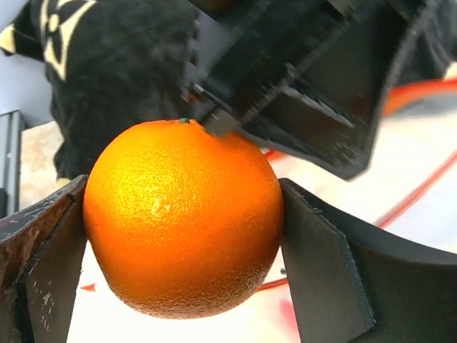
the orange depth (from camera): 10 centimeters
width across the orange: 7 centimeters
